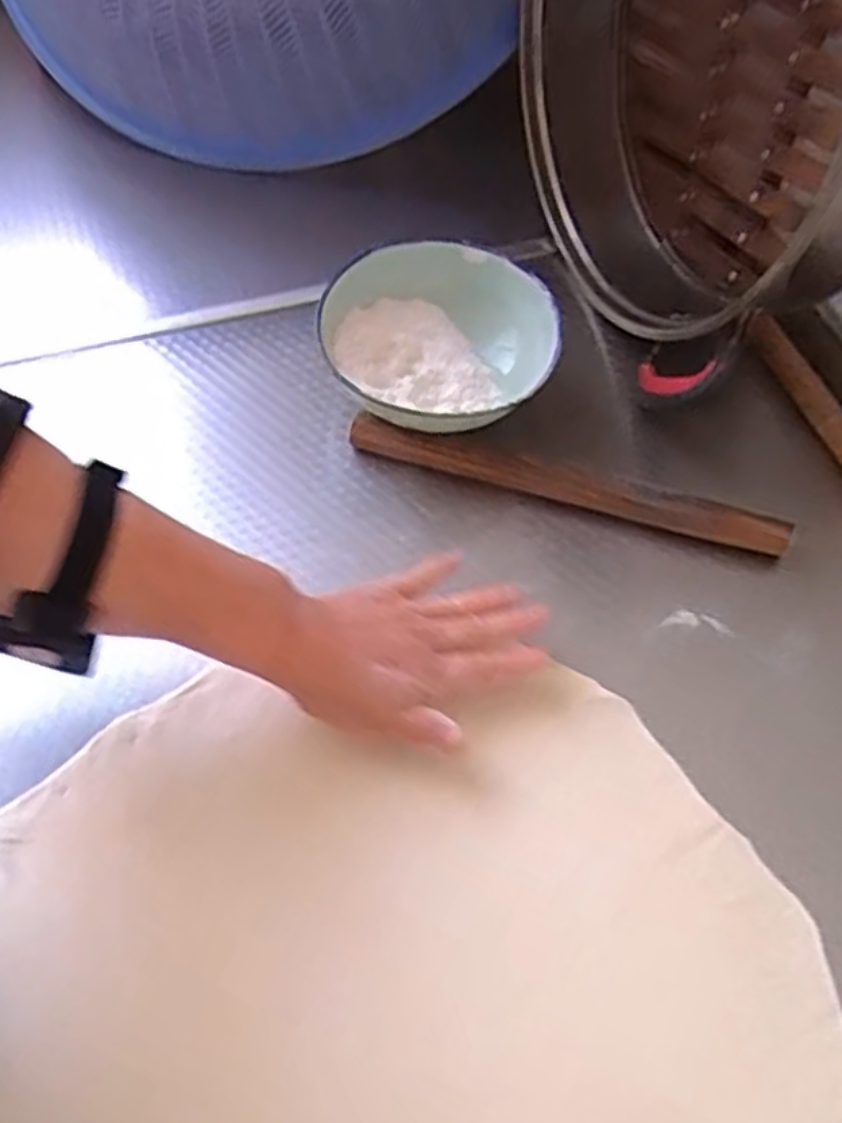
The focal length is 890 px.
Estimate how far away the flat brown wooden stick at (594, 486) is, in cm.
57.9
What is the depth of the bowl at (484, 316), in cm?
60.2
